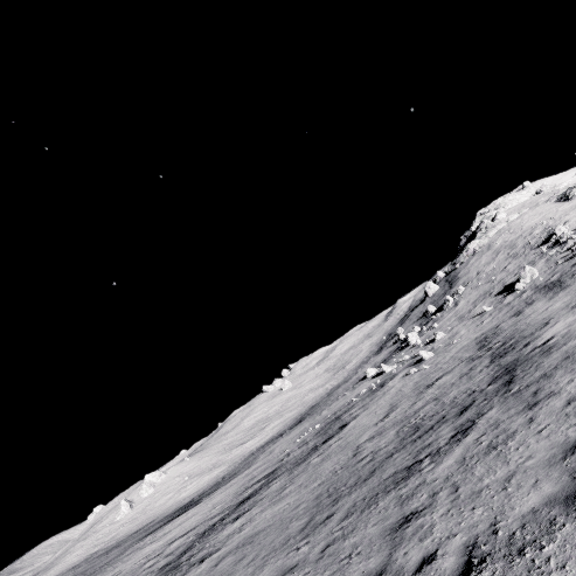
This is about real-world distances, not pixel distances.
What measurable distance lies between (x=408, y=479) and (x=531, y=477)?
4.35 m

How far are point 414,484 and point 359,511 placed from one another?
1.98m

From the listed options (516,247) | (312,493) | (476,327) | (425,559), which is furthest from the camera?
(516,247)

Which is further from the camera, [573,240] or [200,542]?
[573,240]

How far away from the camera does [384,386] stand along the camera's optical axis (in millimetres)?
31625

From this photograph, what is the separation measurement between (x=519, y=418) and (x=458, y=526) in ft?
14.4

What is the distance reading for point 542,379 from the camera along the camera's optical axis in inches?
455

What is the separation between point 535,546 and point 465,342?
77.6 ft

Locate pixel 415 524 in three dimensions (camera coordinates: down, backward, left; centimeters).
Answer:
(561, -818, -302)

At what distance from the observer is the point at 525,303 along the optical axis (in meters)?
26.9

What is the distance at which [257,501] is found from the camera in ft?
66.7

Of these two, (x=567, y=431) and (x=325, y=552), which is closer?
(x=567, y=431)

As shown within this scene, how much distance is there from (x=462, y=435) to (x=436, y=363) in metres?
16.0

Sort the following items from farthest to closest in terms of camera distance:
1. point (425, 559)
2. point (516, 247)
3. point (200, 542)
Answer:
point (516, 247) > point (200, 542) > point (425, 559)

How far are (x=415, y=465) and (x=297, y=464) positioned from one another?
13.7 metres

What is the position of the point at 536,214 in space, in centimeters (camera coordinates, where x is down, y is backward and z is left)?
(-1420, -7068, -4900)

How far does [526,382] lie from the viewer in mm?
12175

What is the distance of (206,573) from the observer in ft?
46.8

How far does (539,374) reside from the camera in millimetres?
12136

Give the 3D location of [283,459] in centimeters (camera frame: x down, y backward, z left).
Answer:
(1379, -2886, 32)

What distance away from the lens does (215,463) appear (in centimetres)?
6460

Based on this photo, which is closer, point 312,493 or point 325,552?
point 325,552

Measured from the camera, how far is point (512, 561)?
538 centimetres
